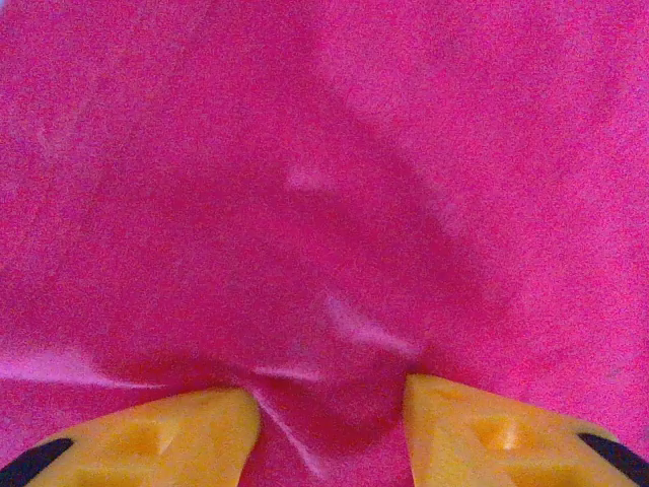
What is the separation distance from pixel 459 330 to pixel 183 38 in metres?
0.075

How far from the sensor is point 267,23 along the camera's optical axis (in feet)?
0.202

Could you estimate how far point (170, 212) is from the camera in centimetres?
7.0

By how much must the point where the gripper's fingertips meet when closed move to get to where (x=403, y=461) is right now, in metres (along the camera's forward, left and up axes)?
(0.002, -0.019, -0.017)

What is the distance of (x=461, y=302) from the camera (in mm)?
82

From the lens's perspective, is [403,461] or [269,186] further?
[403,461]

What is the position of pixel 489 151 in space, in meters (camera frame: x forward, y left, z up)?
(0.072, -0.031, 0.017)

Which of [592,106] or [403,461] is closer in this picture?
[592,106]

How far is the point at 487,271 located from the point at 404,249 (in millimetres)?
19

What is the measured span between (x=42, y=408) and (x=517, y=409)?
9.3 centimetres

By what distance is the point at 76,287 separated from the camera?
0.073 meters

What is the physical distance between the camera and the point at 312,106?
2.60 inches

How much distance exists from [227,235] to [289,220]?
0.038 feet

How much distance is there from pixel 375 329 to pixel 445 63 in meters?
0.052

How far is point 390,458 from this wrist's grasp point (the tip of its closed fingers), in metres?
0.023

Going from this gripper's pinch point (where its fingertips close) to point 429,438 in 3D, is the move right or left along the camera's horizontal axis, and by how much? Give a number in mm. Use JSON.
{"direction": "right", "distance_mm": 20}

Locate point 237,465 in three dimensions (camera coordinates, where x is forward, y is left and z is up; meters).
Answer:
(0.090, 0.018, -0.050)

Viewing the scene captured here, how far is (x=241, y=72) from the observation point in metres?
0.063

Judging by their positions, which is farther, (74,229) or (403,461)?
(403,461)

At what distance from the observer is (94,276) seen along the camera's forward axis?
73mm

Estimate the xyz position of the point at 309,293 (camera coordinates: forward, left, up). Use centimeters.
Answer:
(7.8, 0.2, -1.0)

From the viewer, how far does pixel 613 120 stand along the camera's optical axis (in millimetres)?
73

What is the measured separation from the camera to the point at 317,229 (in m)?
0.074

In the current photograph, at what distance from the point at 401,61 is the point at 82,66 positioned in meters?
0.050
